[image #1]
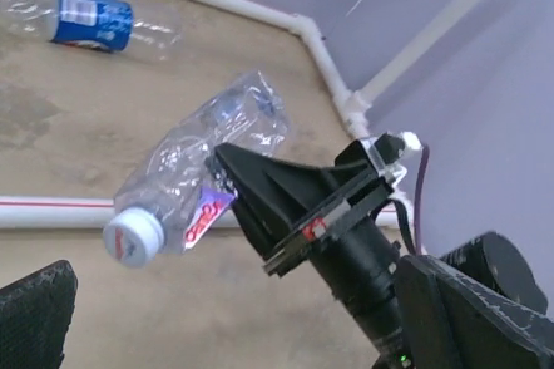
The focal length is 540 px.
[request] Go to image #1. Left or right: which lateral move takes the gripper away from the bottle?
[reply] right
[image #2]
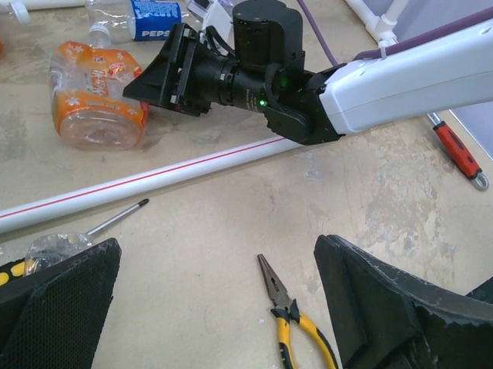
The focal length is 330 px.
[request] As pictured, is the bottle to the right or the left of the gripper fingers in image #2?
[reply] left
